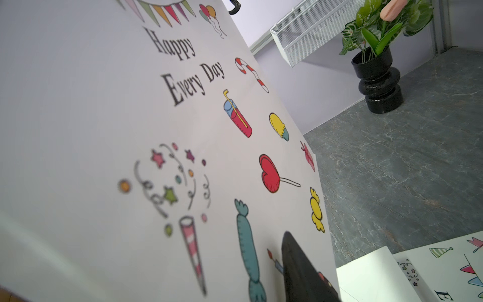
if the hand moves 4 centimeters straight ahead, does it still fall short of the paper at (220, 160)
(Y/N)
N
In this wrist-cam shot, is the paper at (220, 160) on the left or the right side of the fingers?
left
